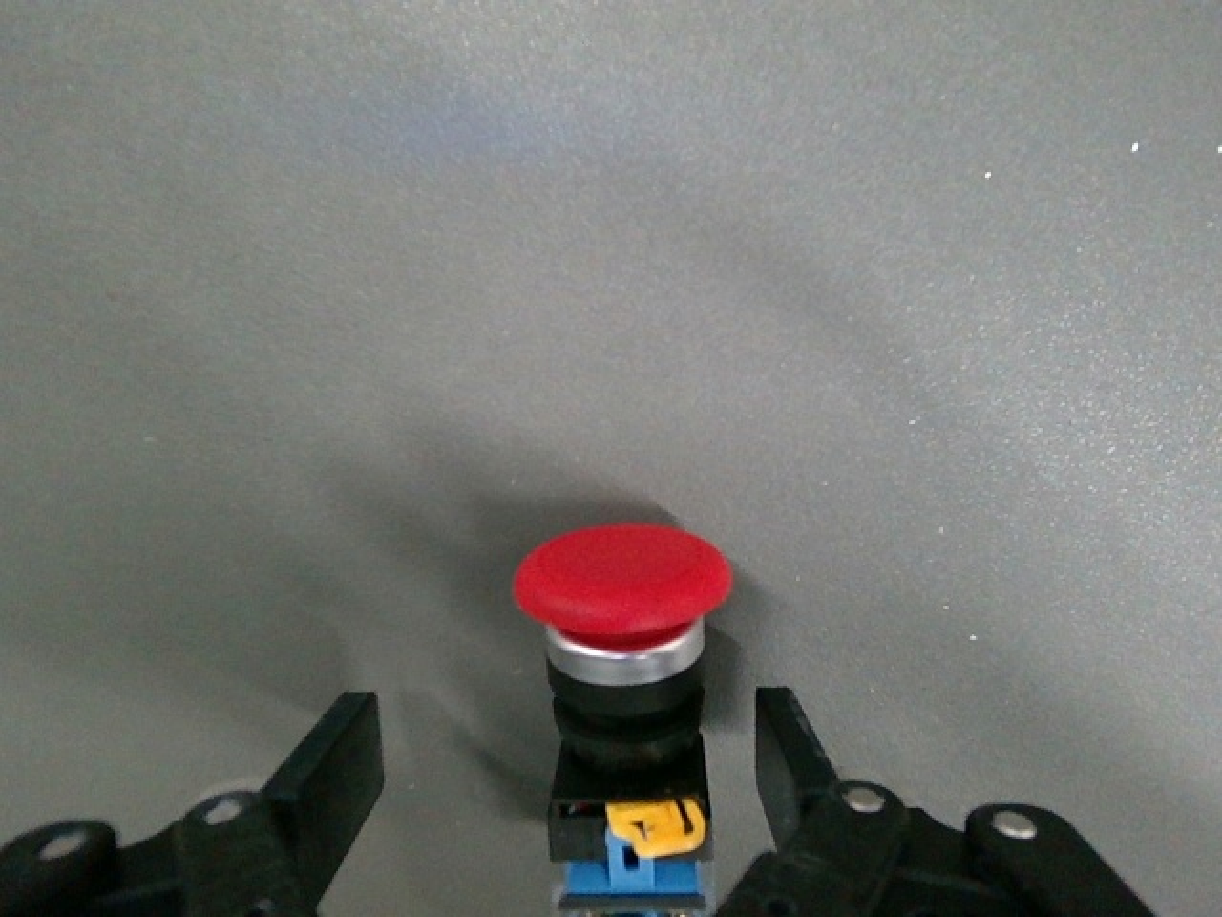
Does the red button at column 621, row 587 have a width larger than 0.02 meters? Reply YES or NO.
YES
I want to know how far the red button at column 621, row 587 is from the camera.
I'd say 0.125 meters.
